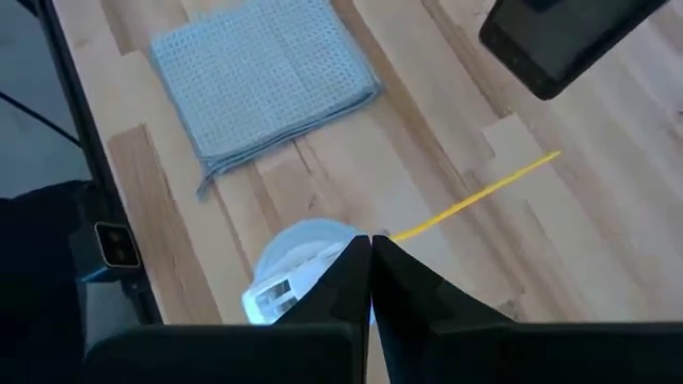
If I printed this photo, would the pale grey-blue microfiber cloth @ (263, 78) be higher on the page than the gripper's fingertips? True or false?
True.
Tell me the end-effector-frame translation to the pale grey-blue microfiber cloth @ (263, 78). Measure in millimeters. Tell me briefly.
It's 91mm left, 41mm up and 293mm forward.
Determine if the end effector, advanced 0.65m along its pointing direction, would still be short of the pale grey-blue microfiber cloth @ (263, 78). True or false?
False
